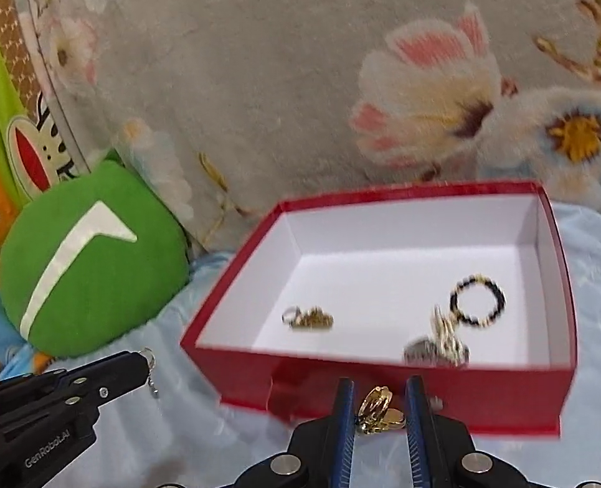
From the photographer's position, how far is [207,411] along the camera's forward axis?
14.65 inches

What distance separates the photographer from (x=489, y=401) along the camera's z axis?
0.746ft

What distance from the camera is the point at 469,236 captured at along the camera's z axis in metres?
0.43

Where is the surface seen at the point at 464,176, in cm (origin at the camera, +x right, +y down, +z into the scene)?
(19.6, -8.7, 43.6)

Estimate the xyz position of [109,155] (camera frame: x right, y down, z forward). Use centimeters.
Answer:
(-35.8, -16.9, 64.3)

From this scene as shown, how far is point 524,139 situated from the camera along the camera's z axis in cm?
37.5

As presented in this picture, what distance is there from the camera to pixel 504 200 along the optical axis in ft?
1.26

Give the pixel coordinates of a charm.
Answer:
(377, 411)

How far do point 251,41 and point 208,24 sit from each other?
0.06m

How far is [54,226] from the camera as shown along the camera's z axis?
1.813ft

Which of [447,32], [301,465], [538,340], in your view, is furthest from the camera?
[447,32]

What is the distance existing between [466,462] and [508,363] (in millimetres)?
281

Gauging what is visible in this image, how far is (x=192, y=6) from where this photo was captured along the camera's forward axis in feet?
1.32

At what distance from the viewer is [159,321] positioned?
0.55 meters

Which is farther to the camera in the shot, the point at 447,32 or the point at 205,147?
the point at 205,147

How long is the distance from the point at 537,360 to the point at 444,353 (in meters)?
0.09

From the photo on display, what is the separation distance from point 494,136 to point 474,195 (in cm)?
7.4

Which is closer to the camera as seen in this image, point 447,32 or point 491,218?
point 447,32
